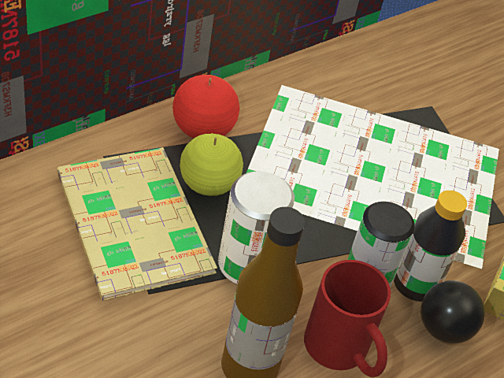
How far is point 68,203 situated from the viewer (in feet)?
3.496

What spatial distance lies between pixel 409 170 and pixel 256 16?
0.564 meters

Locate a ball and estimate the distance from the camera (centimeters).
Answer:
(452, 312), 96.7 centimeters

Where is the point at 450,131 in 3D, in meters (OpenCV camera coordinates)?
(0.262, -0.075, 1.240)

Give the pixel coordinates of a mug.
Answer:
[343,330]

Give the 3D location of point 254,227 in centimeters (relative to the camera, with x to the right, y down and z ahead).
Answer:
(0.3, 3.9, 94.5)

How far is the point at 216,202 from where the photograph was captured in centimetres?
109.9

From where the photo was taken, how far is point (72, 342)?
949 mm

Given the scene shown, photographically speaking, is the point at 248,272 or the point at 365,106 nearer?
the point at 248,272

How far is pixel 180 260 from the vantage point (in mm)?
1023

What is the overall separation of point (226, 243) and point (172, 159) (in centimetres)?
18.5

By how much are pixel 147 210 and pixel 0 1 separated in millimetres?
419

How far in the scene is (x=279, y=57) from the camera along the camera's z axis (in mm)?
1754

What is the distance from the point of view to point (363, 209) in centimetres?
112.4

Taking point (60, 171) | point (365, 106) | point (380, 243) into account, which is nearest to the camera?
point (380, 243)

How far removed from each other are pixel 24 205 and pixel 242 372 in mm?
326

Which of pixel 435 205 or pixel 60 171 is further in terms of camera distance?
pixel 60 171

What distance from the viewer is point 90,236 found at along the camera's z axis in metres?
1.027

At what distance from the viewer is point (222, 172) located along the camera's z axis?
3.477 ft
